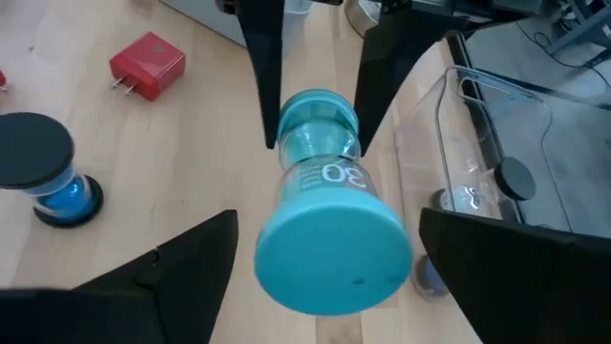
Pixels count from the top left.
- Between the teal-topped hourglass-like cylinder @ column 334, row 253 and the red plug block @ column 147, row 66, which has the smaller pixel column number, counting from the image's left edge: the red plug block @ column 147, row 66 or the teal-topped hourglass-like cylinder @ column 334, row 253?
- the red plug block
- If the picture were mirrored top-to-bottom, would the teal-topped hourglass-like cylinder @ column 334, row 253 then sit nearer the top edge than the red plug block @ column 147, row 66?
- yes
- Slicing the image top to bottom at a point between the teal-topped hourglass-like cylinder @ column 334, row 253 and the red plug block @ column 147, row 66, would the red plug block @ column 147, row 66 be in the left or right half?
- left
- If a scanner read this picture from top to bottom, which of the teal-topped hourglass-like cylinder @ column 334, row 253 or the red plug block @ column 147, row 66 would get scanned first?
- the red plug block
